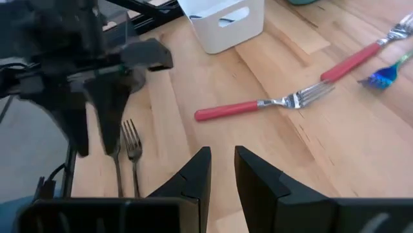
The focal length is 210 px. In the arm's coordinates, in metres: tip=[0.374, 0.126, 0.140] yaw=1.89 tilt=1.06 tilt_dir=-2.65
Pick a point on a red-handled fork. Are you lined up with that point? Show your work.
Red-handled fork: pixel (264, 103)
Spot straight below the gripper: (258, 220)
Offset right in the image ≈ 0.034 m
Offset up in the image ≈ 0.150 m
Image right, in the arm's axes = (cos(yaw), sin(yaw)) = (cos(1.89), sin(1.89)) = (-0.314, 0.949)
Image up, in the arm's axes = (-sin(yaw), cos(yaw)) = (-0.949, -0.314)
Move = offset right · image right + offset up · image up = 0.034 · (-0.314, 0.949) + 0.150 · (-0.949, -0.314) = (-0.153, -0.015) m
New position = tip + move = (0.374, 0.126) + (-0.153, -0.015) = (0.221, 0.111) m
Length of the move = √((-0.153)² + (-0.015)²) = 0.154 m
Lined up (within 0.02 m)? 0.154 ≥ 0.02, so no
